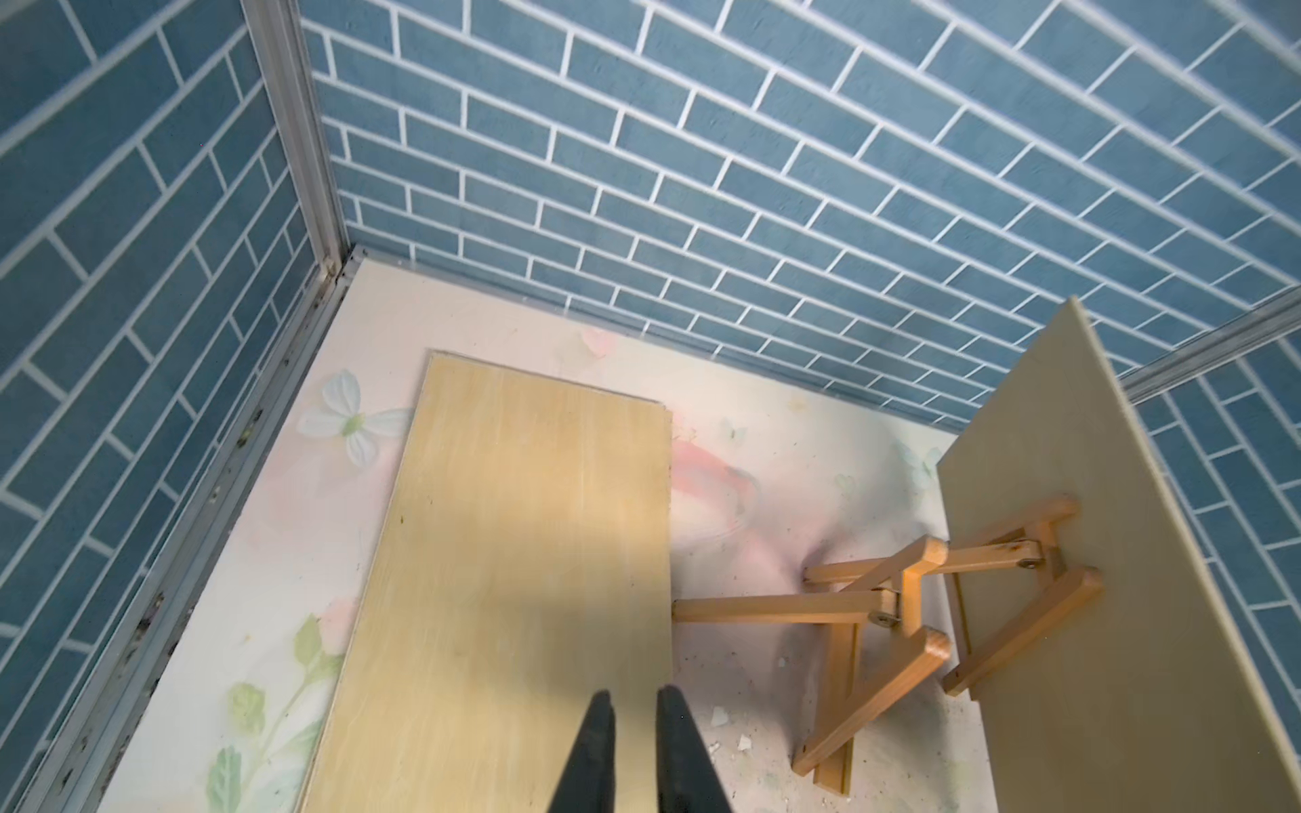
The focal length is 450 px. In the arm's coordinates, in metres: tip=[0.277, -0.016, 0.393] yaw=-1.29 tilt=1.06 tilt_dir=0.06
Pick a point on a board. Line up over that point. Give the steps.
Board: at (512, 614)
Spot straight below the gripper: (485, 726)
Gap right in the image ≈ 0.012 m
Gap up in the image ≈ 0.088 m
Image right, in the arm's axes = (cos(yaw), sin(yaw)) = (cos(-1.29), sin(-1.29)) = (0.277, -0.961)
Image up, in the arm's axes = (-sin(yaw), cos(yaw)) = (0.961, 0.277)
Move = gap right × image right + gap up × image up = 0.012 × (0.277, -0.961) + 0.088 × (0.961, 0.277) = (0.088, 0.013) m
Goal = tip + move = (0.277, -0.016) + (0.088, 0.013) = (0.365, -0.003) m
Distance to move = √(0.088² + 0.013²) = 0.089 m
Lined up before moving (within 0.02 m)? 0.089 ≥ 0.02, so no
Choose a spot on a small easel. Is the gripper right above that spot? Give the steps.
Small easel: at (878, 597)
Spot straight below the gripper: (485, 726)
Gap right in the image ≈ 0.260 m
Gap up in the image ≈ 0.075 m
Image right, in the arm's axes = (cos(yaw), sin(yaw)) = (cos(-1.29), sin(-1.29)) = (0.277, -0.961)
Image up, in the arm's axes = (-sin(yaw), cos(yaw)) = (0.961, 0.277)
Move = gap right × image right + gap up × image up = 0.260 × (0.277, -0.961) + 0.075 × (0.961, 0.277) = (0.144, -0.229) m
Goal = tip + move = (0.277, -0.016) + (0.144, -0.229) = (0.421, -0.245) m
Distance to move = √(0.144² + (-0.229)²) = 0.271 m
Lined up (within 0.02 m)? 0.271 ≥ 0.02, so no
